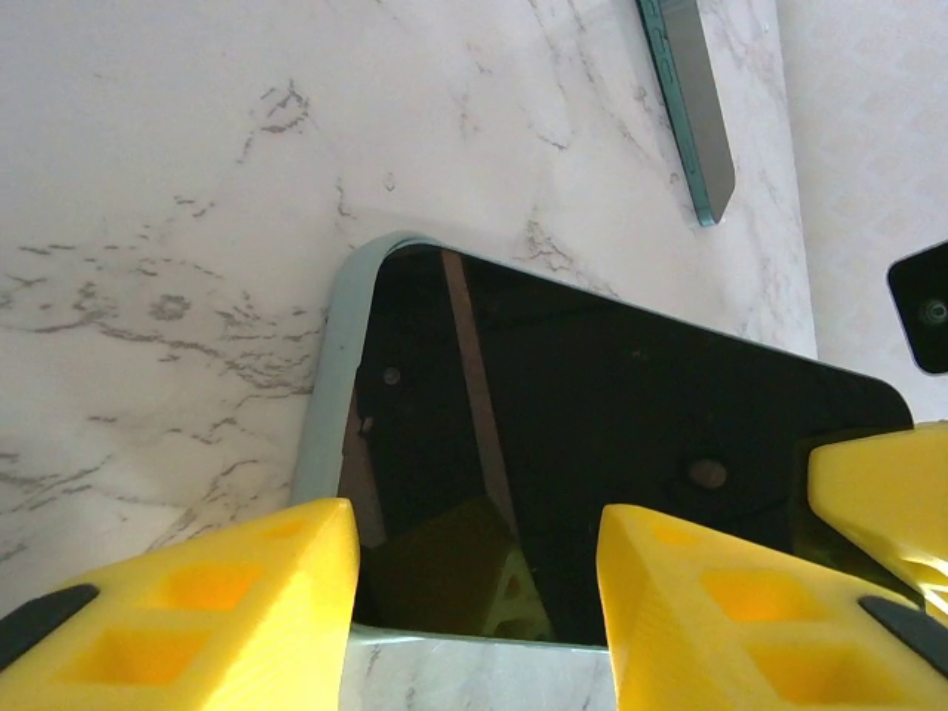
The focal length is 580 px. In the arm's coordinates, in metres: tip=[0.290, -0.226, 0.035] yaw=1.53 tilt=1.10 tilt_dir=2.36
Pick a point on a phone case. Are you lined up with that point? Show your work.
Phone case: pixel (319, 400)
Going straight down, the gripper lands at: (427, 528)
Gap right in the image ≈ -0.015 m
Gap up in the image ≈ 0.021 m
Image right, in the arm's axes = (cos(yaw), sin(yaw)) = (cos(1.53), sin(1.53)) = (0.041, 0.999)
Image up, in the arm's axes = (-sin(yaw), cos(yaw)) = (-0.999, 0.041)
Move = gap right × image right + gap up × image up = -0.015 × (0.041, 0.999) + 0.021 × (-0.999, 0.041) = (-0.022, -0.014) m
Goal = tip + move = (0.290, -0.226) + (-0.022, -0.014) = (0.268, -0.240) m
Distance to move = √((-0.022)² + (-0.014)²) = 0.026 m
Lined up (within 0.02 m)? 0.026 ≥ 0.02, so no
